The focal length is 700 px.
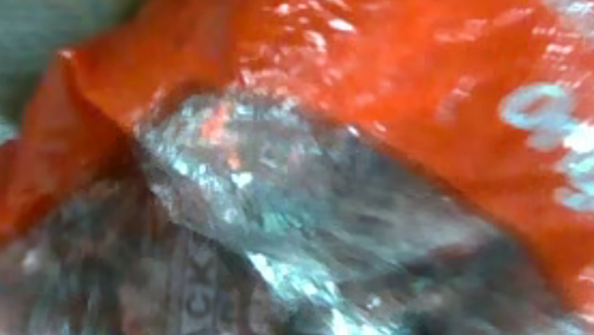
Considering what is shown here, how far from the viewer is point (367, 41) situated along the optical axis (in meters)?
0.07

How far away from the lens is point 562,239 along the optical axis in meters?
0.08

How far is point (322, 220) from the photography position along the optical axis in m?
0.09

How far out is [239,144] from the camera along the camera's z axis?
81mm

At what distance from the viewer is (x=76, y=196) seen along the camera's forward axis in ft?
0.31

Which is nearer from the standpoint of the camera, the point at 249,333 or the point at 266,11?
the point at 266,11

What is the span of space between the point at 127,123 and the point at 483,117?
0.04m

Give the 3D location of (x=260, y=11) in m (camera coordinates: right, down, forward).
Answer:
(-0.004, -0.016, 0.072)

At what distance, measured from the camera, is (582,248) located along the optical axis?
0.263 feet

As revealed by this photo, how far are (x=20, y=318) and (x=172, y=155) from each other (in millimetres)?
34

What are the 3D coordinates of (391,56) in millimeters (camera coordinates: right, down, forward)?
(10, -12, 71)

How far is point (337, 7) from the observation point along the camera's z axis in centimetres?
7.0

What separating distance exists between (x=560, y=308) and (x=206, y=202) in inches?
1.79

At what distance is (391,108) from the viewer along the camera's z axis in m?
0.07

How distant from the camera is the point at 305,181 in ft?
0.27

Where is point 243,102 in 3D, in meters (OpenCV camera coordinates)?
(-0.006, -0.007, 0.077)

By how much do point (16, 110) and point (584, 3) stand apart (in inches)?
3.57

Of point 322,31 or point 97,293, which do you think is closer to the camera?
point 322,31

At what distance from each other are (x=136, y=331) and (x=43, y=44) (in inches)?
1.83

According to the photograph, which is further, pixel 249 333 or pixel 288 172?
pixel 249 333

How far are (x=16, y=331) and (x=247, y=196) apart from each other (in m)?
0.04
